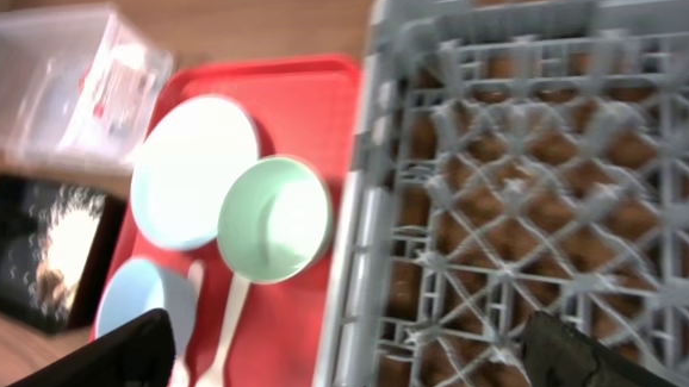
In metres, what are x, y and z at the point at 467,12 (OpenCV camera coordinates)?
(0.105, -0.154, 0.324)

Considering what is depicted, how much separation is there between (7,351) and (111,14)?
462 mm

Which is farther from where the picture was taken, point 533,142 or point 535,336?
point 533,142

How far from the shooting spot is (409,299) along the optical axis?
13.38 inches

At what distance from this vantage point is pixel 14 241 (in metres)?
0.566

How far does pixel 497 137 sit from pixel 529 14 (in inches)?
4.07

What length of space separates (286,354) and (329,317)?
5.35 inches

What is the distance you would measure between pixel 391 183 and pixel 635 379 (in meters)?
0.306

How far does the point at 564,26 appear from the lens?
32.3cm

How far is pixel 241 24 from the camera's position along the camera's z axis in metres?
0.508

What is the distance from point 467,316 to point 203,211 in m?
0.307

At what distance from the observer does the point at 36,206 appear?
56.7 cm

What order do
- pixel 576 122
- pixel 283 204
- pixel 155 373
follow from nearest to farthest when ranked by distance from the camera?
pixel 155 373
pixel 576 122
pixel 283 204

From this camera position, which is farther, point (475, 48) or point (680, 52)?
point (475, 48)

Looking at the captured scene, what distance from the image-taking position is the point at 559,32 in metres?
0.332

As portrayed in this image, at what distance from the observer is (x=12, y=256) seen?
1.835 ft

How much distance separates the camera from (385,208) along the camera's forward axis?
13.29 inches

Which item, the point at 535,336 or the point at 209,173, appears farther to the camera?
the point at 209,173

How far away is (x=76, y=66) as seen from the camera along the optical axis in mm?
618

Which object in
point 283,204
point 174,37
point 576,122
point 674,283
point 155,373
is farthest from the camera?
point 174,37

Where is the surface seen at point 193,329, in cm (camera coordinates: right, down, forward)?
(-16.1, 14.6, 41.7)

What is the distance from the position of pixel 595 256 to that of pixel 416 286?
14.2cm

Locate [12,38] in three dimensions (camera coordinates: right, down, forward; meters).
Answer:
(-0.525, -0.245, 0.608)
